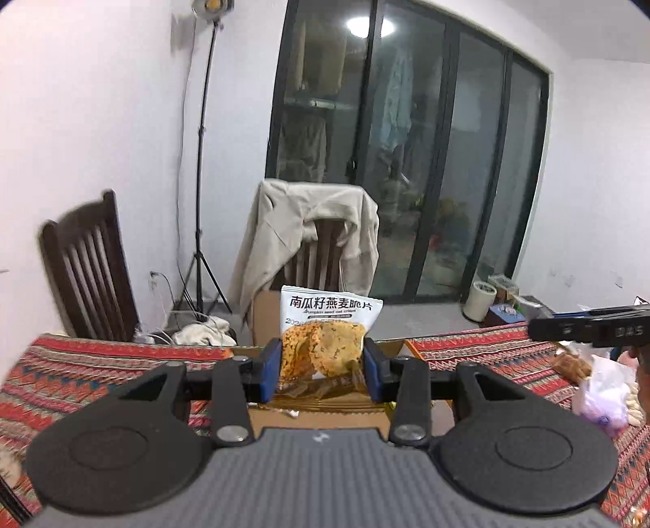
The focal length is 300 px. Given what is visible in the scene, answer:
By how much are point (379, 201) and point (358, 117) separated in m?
0.598

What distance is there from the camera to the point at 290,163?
6.049ft

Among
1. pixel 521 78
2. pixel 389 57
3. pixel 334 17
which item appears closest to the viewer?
pixel 334 17

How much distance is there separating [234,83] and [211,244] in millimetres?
938

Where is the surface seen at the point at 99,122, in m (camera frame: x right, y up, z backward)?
(-0.684, 0.454, -0.661)

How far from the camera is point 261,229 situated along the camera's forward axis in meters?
1.137

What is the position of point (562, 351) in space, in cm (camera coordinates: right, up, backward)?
(62.4, -21.2, -58.7)

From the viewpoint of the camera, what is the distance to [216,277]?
5.835 ft

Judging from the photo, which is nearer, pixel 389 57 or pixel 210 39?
pixel 210 39

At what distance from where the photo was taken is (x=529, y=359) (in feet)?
2.014

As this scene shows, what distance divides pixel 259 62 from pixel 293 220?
1.034m

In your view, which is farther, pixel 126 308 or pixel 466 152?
pixel 466 152

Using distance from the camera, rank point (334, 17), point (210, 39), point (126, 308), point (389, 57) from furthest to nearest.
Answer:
point (389, 57) > point (334, 17) > point (210, 39) > point (126, 308)

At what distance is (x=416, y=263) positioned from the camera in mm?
2254

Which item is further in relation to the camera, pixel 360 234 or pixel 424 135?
pixel 424 135

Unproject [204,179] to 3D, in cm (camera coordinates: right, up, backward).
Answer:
(-64.5, 49.8, -152.1)

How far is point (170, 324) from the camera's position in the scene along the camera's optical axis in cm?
162.3

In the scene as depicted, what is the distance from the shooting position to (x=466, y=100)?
181.3 centimetres

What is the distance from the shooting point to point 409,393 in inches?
3.09

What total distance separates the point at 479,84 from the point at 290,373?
8.247ft

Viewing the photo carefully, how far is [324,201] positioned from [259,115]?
78.8cm

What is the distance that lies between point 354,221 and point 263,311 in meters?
0.494

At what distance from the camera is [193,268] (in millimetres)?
1697
